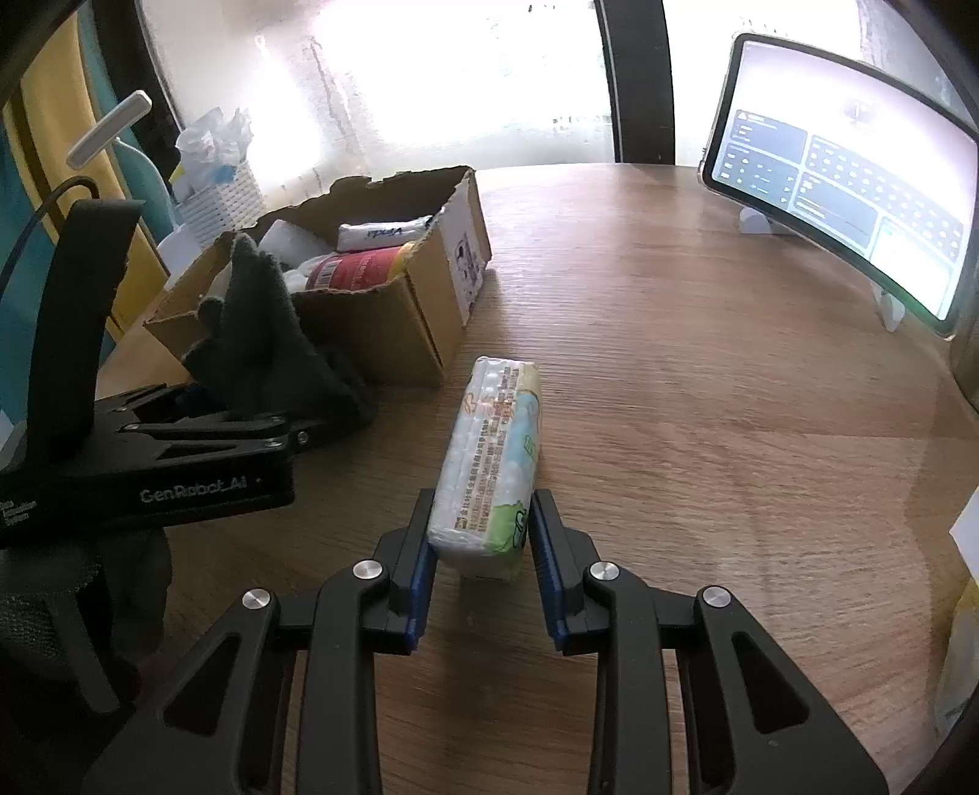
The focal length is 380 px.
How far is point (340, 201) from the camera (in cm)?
22.4
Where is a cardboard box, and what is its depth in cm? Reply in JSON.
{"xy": [399, 329], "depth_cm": 14.9}
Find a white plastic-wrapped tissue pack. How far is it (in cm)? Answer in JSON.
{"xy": [477, 523], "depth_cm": 9.0}
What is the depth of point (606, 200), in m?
0.276
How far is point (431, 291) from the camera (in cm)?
15.7
